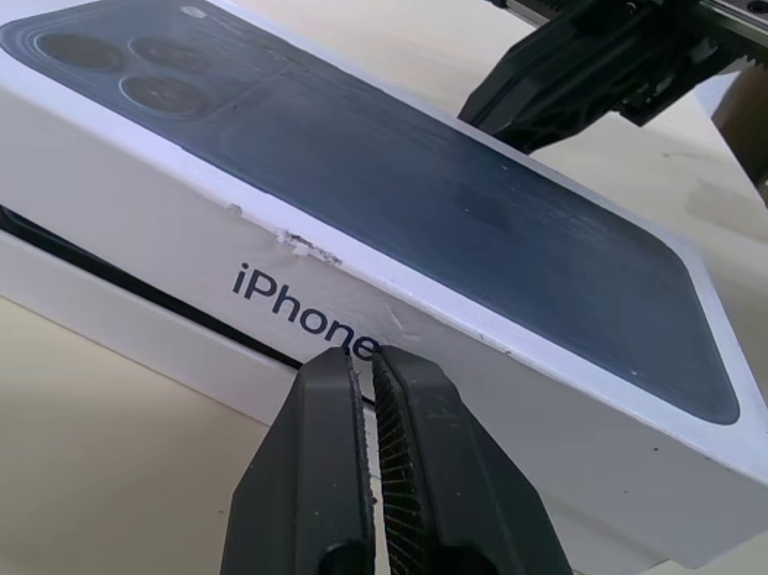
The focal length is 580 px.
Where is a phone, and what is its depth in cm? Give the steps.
Location: (255, 106)
Edges: (71, 9), (715, 345)
Span in pixels = sqrt((715 - 71)^2 + (345 - 9)^2) = 726 px
True span ≈ 16.8 cm
Depth = focal length * true span / span in pixels = 580 * 16.8 / 726 = 13.4 cm
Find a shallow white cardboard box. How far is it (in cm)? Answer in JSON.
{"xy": [645, 483], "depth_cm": 10.2}
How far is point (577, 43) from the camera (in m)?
0.168
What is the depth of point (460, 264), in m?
0.107
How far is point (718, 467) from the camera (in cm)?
9.5
